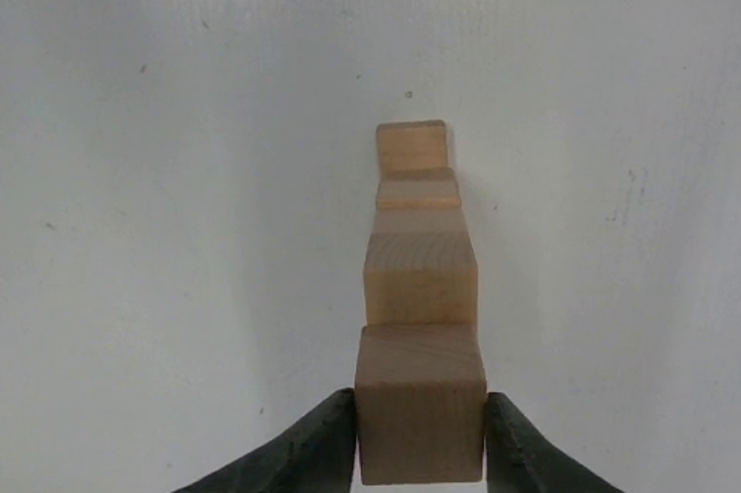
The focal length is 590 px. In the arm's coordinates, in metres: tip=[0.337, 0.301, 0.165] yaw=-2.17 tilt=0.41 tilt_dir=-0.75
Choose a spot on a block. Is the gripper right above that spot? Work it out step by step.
Block: pixel (421, 382)
Spot straight below the gripper: (419, 402)
Error right in the picture ≈ 0.001 m
Error up in the picture ≈ 0.013 m
Picture right, in the arm's axes = (cos(yaw), sin(yaw)) = (cos(-2.17), sin(-2.17)) = (-0.564, -0.826)
Picture up, in the arm's axes = (-sin(yaw), cos(yaw)) = (0.826, -0.564)
Move = error right · picture right + error up · picture up = 0.001 · (-0.564, -0.826) + 0.013 · (0.826, -0.564) = (0.010, -0.008) m
New position = tip + move = (0.337, 0.301) + (0.010, -0.008) = (0.347, 0.293) m
Length of the move = √(0.010² + (-0.008)²) = 0.013 m
Lined up (within 0.02 m)? 0.013 < 0.02, so yes
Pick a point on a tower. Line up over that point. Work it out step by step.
Tower: pixel (421, 265)
Spot straight below the gripper: (419, 402)
Error right in the picture ≈ 0.001 m
Error up in the picture ≈ 0.030 m
Picture right, in the arm's axes = (cos(yaw), sin(yaw)) = (cos(-2.17), sin(-2.17)) = (-0.564, -0.826)
Picture up, in the arm's axes = (-sin(yaw), cos(yaw)) = (0.826, -0.564)
Move = error right · picture right + error up · picture up = 0.001 · (-0.564, -0.826) + 0.030 · (0.826, -0.564) = (0.024, -0.018) m
New position = tip + move = (0.337, 0.301) + (0.024, -0.018) = (0.361, 0.283) m
Length of the move = √(0.024² + (-0.018)²) = 0.030 m
Lined up before moving (within 0.02 m)? 0.030 ≥ 0.02, so no
